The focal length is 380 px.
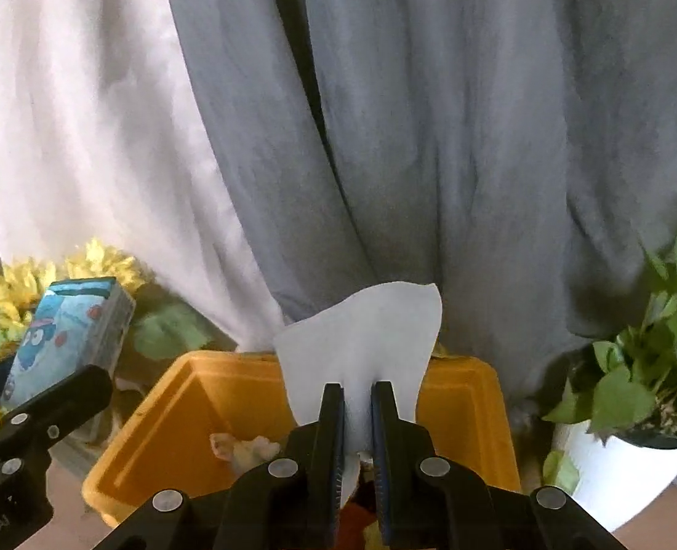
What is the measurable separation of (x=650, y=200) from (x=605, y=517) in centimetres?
27.1

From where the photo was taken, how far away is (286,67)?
25.0 cm

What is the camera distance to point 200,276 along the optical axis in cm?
37.5

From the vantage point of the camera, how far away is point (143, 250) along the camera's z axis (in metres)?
0.36

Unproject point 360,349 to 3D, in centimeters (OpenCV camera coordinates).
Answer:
(0.8, 2.8, 14.4)

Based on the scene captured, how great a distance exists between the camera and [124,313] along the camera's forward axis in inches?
6.06

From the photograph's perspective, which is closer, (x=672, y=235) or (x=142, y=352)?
(x=672, y=235)

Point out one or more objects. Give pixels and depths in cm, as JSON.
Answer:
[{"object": "square orange plastic bin", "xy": [154, 424], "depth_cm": 27.6}]

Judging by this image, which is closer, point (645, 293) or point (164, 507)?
point (164, 507)

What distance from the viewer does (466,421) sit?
29.4 centimetres

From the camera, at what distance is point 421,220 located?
32.4 cm

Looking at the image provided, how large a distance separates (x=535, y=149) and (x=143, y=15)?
40.7cm

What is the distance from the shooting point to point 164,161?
1.133 ft

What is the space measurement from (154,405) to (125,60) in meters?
0.33

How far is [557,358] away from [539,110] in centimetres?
28.0

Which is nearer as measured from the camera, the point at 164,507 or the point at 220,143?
the point at 164,507

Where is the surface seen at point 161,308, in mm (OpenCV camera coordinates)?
(-190, 34, 374)

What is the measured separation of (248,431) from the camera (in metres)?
0.36
